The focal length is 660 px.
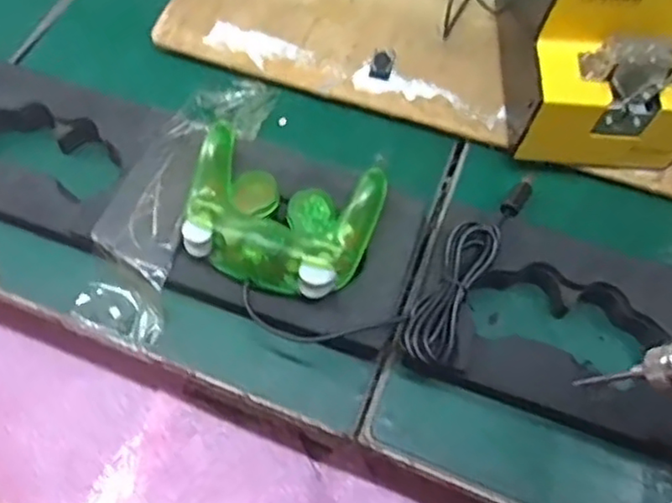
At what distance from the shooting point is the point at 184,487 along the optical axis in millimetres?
522

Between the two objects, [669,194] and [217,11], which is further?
[217,11]

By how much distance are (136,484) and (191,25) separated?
0.399m

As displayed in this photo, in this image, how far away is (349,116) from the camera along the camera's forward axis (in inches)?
22.59

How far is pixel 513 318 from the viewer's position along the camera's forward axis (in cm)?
50.7

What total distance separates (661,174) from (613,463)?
22.8 centimetres

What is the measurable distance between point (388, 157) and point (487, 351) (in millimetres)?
188

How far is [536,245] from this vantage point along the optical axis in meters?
0.500

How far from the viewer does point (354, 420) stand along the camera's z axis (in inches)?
18.22

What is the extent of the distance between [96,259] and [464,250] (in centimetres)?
27.3

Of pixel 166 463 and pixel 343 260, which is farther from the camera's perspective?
pixel 166 463

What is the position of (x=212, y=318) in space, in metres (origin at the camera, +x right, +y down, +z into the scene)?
(-0.092, 0.048, 0.483)

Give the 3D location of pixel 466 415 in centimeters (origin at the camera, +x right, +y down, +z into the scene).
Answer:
(8.7, 11.1, 47.0)

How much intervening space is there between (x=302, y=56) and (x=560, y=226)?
0.871 ft

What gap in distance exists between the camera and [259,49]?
0.587m

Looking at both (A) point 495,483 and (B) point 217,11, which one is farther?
(B) point 217,11

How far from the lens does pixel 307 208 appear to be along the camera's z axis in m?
0.485

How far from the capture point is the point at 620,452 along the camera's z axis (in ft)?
1.513

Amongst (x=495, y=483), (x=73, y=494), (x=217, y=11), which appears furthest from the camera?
(x=217, y=11)

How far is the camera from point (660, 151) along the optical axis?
52.4 cm

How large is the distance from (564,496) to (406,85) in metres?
0.341

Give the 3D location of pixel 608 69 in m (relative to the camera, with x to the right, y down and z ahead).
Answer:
(0.191, -0.131, 0.479)

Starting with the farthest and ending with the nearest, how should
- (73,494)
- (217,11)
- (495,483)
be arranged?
(217,11) → (73,494) → (495,483)
